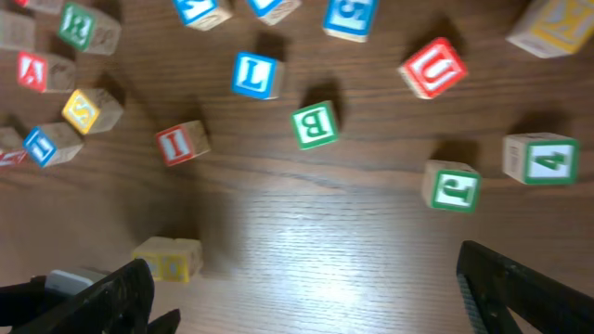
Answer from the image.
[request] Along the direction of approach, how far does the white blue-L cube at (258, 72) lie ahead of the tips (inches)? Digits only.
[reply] 6.4
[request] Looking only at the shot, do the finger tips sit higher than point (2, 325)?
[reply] yes
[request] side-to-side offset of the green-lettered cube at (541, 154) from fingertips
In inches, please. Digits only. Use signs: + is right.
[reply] 6.5
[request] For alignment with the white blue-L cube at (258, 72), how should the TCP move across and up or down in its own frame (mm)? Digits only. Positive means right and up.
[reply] (-28, 41)
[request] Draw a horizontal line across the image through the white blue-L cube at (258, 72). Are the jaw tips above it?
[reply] no
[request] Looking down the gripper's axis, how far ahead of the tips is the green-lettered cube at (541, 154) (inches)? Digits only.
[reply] 4.5
